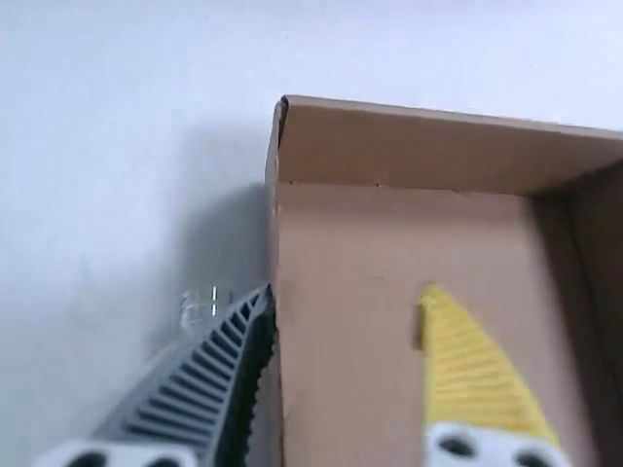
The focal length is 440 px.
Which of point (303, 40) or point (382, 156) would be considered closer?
point (382, 156)

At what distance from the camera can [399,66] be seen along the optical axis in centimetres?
24.2

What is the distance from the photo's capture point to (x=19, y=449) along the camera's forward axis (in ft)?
0.48

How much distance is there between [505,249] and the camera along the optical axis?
194mm

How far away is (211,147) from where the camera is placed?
0.20 metres

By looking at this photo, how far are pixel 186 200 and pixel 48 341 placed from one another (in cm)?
7.5

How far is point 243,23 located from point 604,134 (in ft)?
0.60

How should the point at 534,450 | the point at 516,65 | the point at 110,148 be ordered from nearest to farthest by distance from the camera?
the point at 534,450, the point at 110,148, the point at 516,65

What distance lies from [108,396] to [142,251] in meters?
0.06

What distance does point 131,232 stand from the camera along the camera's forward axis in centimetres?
18.3

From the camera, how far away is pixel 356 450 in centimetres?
15.2

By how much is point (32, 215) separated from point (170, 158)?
0.06 metres

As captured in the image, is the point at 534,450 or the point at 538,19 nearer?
the point at 534,450

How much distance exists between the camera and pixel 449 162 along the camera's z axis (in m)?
0.18

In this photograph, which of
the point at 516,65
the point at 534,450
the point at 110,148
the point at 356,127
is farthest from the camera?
the point at 516,65

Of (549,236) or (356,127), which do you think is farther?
(549,236)

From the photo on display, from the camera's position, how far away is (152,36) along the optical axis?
0.743 feet

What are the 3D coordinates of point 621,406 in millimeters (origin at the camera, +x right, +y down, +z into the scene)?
(129, 72, 183)

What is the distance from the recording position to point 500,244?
0.19 m

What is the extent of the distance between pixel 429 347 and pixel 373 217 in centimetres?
8.8

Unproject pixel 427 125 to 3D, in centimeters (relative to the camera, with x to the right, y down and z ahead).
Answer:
(4.1, -3.9, 15.8)

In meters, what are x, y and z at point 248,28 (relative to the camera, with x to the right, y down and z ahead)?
(-0.035, -0.111, 0.238)

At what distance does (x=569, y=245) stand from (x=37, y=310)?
231 mm
